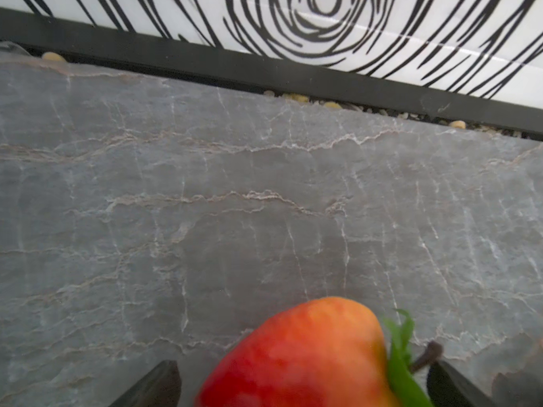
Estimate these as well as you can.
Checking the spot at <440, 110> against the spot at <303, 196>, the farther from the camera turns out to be the spot at <440, 110>.
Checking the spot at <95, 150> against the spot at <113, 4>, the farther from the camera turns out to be the spot at <113, 4>.
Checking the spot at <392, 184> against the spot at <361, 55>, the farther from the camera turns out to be the spot at <361, 55>.
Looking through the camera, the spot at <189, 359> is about 0.112 m away.
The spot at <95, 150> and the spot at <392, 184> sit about 0.149 m from each other.
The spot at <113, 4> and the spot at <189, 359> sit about 0.184 m from each other.
